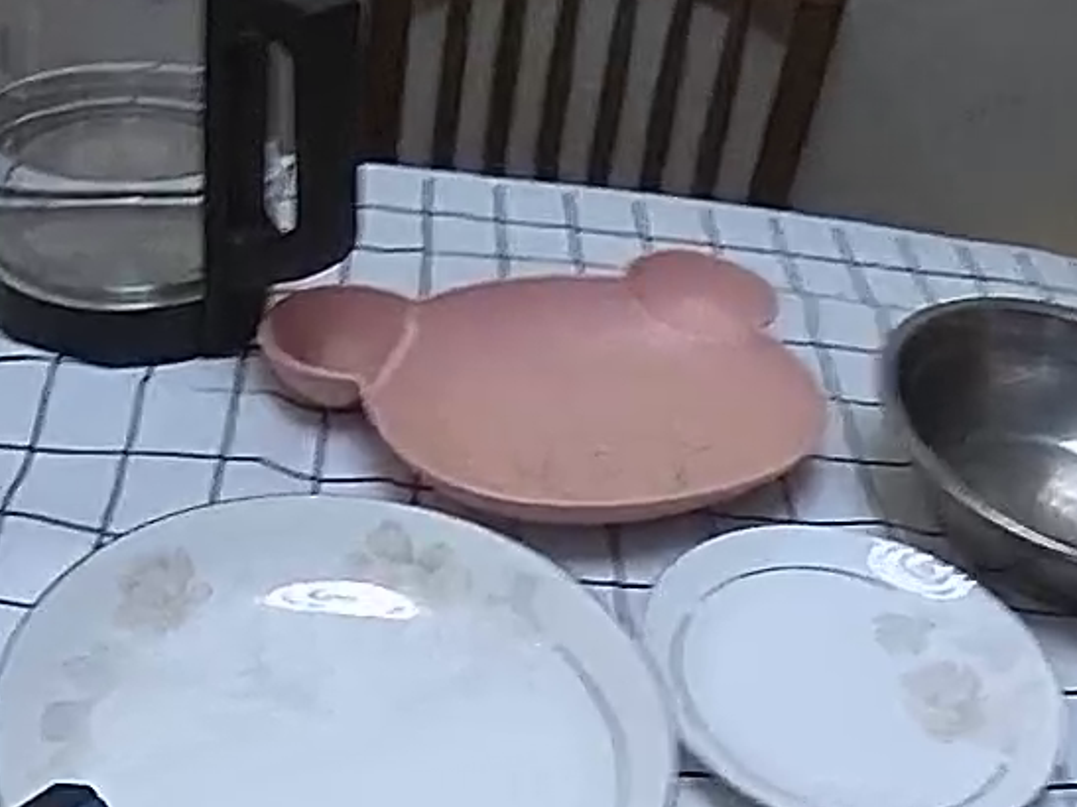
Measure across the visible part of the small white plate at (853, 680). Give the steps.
Physical size ≈ 15.5 cm
Opposite edges: (645, 617), (1060, 755)
Apparent size = √((1060 − 645)² + (755 − 617)²) = 437 px
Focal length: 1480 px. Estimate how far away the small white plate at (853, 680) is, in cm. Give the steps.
Distance from the camera = focal length × physical size / apparent size = 1480 × 15.5 / 437 = 52.5 cm
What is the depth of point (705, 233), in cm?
78.2
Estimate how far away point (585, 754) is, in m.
0.461
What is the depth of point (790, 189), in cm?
145.4
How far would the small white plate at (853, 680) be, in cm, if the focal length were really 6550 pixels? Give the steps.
Distance from the camera = focal length × physical size / apparent size = 6550 × 15.5 / 437 = 232.3 cm
